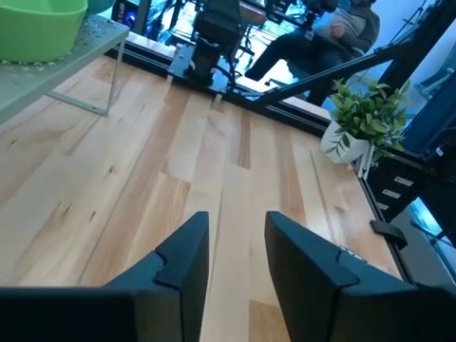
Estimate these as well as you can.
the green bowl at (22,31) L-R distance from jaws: 14.9 cm to the left
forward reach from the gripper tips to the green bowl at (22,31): 14.8 cm
